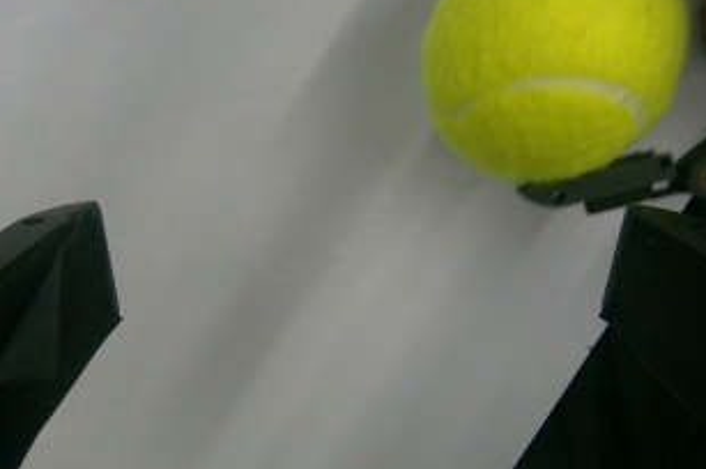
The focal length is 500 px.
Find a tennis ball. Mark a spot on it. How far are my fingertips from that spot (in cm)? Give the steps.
Where the fingertips would meet: pixel (360, 229), depth: about 10.8 cm
Tennis ball: pixel (555, 49), depth: about 11.5 cm
Forward = object depth - fingertip depth = 11.5 - 10.8 = 0.7 cm
Right of the fingertips: about 4.5 cm
Down from the fingertips: about -4.2 cm
Total distance = sqrt(forward^2 + right^2 + down^2) = sqrt(0.7^2 + 4.5^2 + (-4.2)^2) = 6.2 cm
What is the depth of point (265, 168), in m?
0.203
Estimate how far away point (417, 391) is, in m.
0.218
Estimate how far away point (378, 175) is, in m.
0.207
